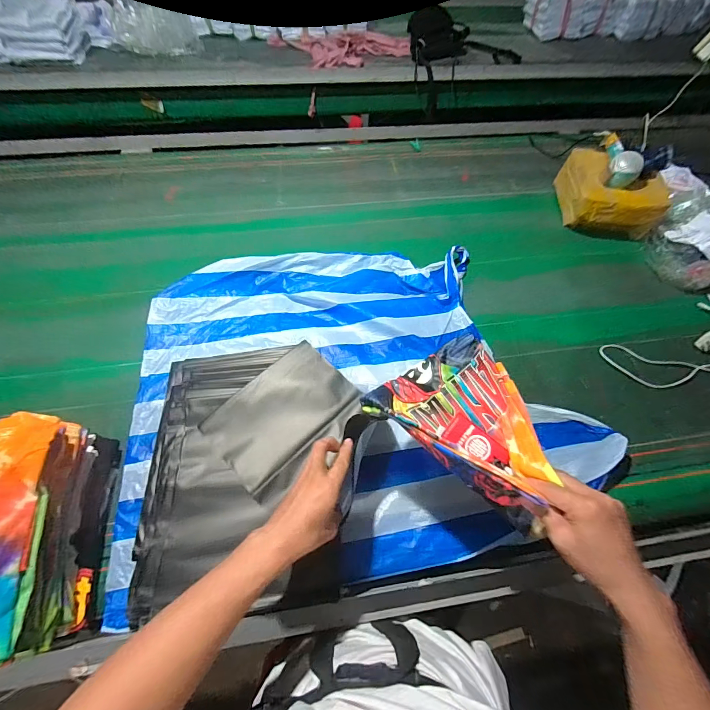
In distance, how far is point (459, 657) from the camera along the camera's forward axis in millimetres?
472

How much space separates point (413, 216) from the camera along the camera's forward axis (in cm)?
97.3

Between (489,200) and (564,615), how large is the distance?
1.296 metres

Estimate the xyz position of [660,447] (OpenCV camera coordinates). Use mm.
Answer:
(552, 168, 634)

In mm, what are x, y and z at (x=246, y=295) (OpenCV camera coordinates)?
(-243, -134, 786)

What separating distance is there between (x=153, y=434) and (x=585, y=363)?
850 mm

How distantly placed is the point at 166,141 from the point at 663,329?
1.475m

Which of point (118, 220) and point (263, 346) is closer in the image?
point (263, 346)

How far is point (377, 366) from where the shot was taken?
0.713 meters

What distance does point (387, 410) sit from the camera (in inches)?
18.98

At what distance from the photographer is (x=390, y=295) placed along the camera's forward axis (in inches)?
30.39

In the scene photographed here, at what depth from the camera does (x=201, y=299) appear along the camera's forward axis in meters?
0.761

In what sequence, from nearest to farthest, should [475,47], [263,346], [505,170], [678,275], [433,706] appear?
[433,706], [263,346], [678,275], [505,170], [475,47]

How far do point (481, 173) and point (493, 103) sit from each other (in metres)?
0.684

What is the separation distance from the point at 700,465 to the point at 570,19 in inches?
78.30

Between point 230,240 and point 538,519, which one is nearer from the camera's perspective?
point 538,519

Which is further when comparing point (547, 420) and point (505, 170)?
point (505, 170)

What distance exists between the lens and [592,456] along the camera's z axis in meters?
0.597

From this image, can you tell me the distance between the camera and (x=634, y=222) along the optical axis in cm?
84.6

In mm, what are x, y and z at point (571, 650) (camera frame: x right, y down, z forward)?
(664, 910, 1079)

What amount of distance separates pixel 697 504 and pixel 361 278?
759mm

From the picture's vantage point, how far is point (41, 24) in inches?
49.67

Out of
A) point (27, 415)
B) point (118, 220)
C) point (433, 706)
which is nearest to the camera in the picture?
point (433, 706)
